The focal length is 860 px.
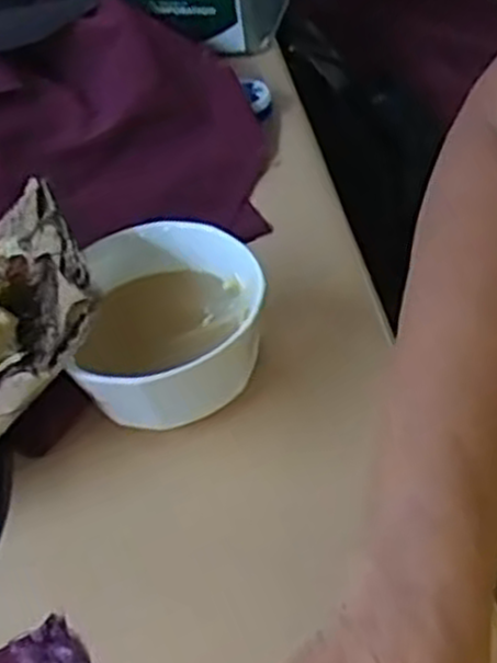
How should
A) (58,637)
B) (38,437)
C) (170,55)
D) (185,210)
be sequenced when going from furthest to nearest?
(170,55) → (185,210) → (38,437) → (58,637)

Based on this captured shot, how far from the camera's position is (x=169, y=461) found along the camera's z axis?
417 mm

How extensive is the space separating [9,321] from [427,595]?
214 millimetres

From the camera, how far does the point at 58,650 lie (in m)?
0.358

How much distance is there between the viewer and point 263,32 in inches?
26.48

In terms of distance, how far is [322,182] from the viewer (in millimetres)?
550

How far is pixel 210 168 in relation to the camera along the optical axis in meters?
0.556

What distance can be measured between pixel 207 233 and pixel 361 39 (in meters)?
0.692

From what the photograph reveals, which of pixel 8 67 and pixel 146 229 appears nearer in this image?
pixel 146 229

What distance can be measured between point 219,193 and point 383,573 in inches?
12.62

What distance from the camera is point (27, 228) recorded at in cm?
43.1

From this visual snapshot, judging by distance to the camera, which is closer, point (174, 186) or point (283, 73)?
point (174, 186)

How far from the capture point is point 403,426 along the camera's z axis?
29.5 cm

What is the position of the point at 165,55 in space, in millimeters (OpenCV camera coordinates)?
(-56, -190, 593)

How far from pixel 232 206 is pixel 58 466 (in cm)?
19.7

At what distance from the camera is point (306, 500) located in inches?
16.26

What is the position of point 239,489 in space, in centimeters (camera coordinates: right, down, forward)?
(-0.3, 7.5, 41.3)

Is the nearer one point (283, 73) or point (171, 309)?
point (171, 309)

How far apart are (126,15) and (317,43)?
0.391 metres

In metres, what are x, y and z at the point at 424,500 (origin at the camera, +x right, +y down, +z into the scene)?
(0.056, 0.054, 0.271)

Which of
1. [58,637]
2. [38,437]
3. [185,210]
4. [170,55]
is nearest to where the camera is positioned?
[58,637]

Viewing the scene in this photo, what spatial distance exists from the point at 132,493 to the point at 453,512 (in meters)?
0.184

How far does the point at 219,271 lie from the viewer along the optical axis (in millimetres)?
440
